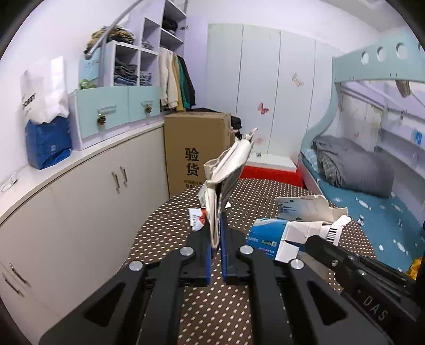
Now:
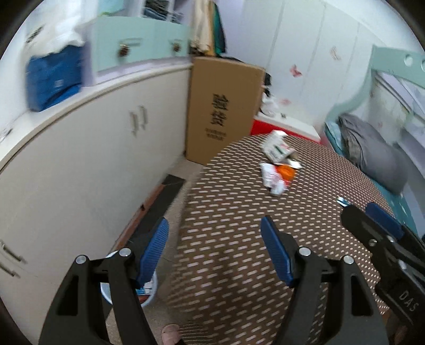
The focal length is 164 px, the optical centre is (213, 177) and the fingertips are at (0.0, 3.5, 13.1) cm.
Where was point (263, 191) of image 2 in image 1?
[187, 229]
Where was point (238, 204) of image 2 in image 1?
[165, 239]
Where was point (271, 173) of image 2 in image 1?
[197, 215]
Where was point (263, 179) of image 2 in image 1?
[189, 220]
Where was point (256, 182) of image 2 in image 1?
[184, 223]
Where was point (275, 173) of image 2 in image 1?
[200, 214]
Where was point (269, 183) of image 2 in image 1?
[192, 223]
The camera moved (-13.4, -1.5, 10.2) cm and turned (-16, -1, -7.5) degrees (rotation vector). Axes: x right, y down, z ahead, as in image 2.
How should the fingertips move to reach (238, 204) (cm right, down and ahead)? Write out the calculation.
Same point in image 1: (165, 239)
Lens distortion: too large to triangulate
Depth ~ 22.2 cm
Right of the camera = (x - centre x) * depth / focal length = (238 - 213) * 22.2 / 164 = 3.4 cm
Down from the camera = (y - centre y) * depth / focal length = (204 - 177) * 22.2 / 164 = 3.7 cm
From the fingertips = (right, down, depth) - fingertips = (3.4, 3.7, 22.2) - (0.0, 3.5, 13.1) = (3.4, 0.2, 9.1) cm
Between the fingers? no
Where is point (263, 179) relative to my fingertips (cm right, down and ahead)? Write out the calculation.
Same point in image 1: (189, 220)
Lens distortion: small
Without the rotation = (189, 220) rotated by (16, 1, 7.5) degrees = (190, 170)
Disparity in x = 190 - 263 = -73 px
Pixels from centre = 190 - 213 = -23 px
Depth = (focal length * move right - pixels from centre * move ahead) / disparity = (164 * (-13.4) - (-23) * 10.2) / (-73) = (-2197.6 - (-234.6)) / (-73) = -1963 / (-73) = 26.9 cm
Right of the camera ~ 8.4 cm
Down from the camera ~ 0.3 cm
From the fingertips = (right, down, depth) - fingertips = (8.4, 0.3, 26.9) - (0.0, 3.5, 13.1) = (8.4, -3.2, 13.8) cm
Between the fingers? no
